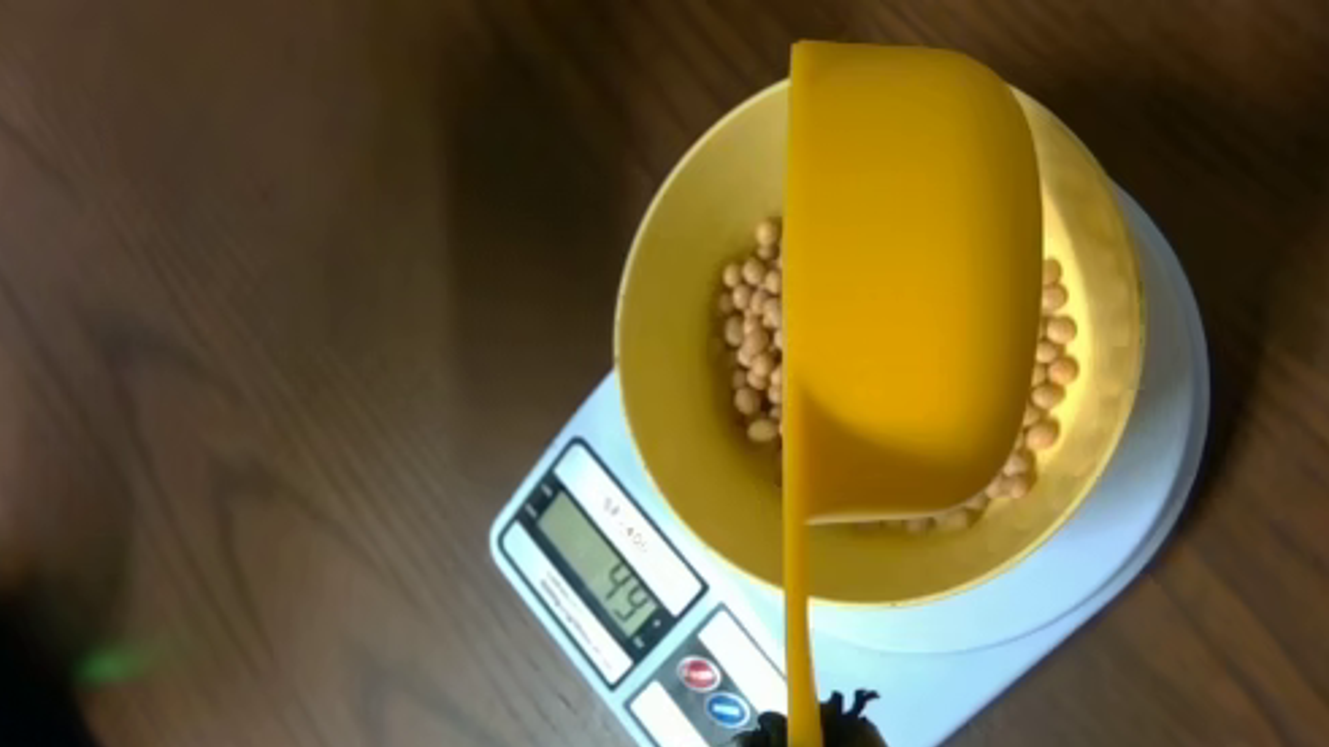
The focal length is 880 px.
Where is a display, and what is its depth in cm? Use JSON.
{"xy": [610, 580], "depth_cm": 29.0}
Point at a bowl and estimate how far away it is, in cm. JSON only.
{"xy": [881, 567], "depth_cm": 20.6}
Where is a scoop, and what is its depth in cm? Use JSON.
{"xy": [910, 217], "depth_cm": 10.3}
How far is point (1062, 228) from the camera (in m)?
0.180
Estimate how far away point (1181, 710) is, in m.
0.247
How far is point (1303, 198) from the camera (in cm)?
23.1
